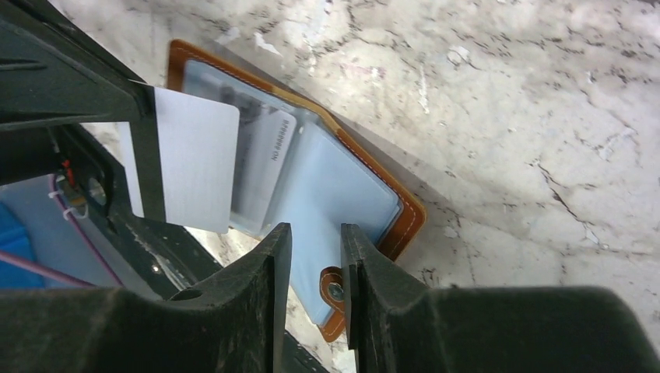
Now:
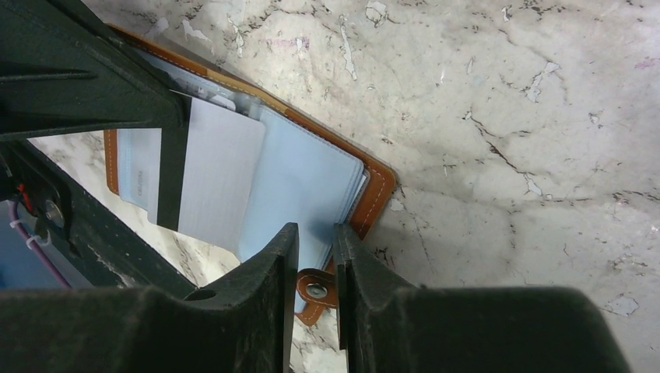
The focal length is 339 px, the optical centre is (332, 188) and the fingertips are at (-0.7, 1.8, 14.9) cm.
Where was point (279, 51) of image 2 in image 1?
[353, 76]
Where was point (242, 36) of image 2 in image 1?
[316, 57]
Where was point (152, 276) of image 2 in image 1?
[188, 261]
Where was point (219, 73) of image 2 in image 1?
[281, 88]
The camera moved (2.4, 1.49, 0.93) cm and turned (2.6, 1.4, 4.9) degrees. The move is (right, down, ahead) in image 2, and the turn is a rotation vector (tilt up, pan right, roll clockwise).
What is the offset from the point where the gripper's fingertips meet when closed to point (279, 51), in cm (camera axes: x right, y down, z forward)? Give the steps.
In image 1: (353, 76)
Lens distortion: small
Corrected for the turn = (353, 76) rotated by (-2.6, -1.4, -4.9) degrees = (336, 92)
Disparity in x = 336 − 279 = 57 px
Pixels from centre = 336 − 332 = 4 px
Depth = (focal length × move right − pixels from centre × move ahead) / disparity = (339 × 2.4 − 4 × 0.93) / 57 = (813.6 − 3.72) / 57 = 809.88 / 57 = 14.2 cm
Right of the camera = (x − centre x) × depth / focal length = (279 − 332) × 14.2 / 339 = -2.2 cm
Down from the camera = (y − centre y) × depth / focal length = (51 − 188) × 14.2 / 339 = -5.7 cm
From the fingertips = (right, down, depth) − fingertips = (-2.2, -5.7, 14.2) − (-0.7, 1.8, 14.9) = (-1.5, -7.5, -0.7) cm
Would closing now pinch that exact spot? no
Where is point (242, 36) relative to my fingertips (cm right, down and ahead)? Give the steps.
In image 1: (316, 57)
Lens distortion: small
Corrected for the turn = (316, 57) rotated by (-2.6, -1.4, -4.9) degrees = (298, 76)
Disparity in x = 298 − 242 = 56 px
Pixels from centre = 298 − 332 = -34 px
Depth = (focal length × move right − pixels from centre × move ahead) / disparity = (339 × 2.4 − (-34) × 0.93) / 56 = (813.6 − (-31.62)) / 56 = 845.22 / 56 = 15.1 cm
Right of the camera = (x − centre x) × depth / focal length = (242 − 332) × 15.1 / 339 = -4.0 cm
Down from the camera = (y − centre y) × depth / focal length = (36 − 188) × 15.1 / 339 = -6.8 cm
From the fingertips = (right, down, depth) − fingertips = (-4.0, -6.8, 15.1) − (-0.7, 1.8, 14.9) = (-3.3, -8.6, 0.2) cm
Would closing now pinch that exact spot? no
